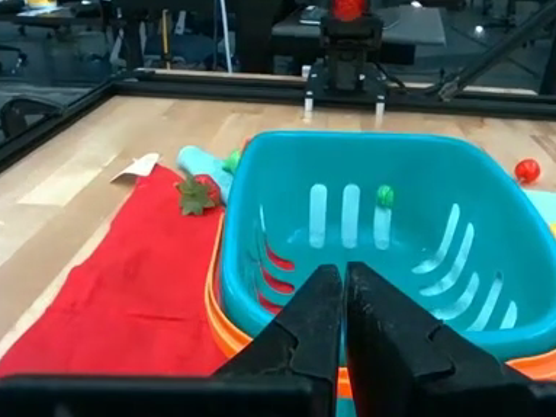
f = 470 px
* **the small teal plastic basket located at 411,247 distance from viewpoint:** 36.8 centimeters
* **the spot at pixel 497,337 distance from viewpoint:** 17.5 centimeters
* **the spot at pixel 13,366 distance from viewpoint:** 26.7 centimeters
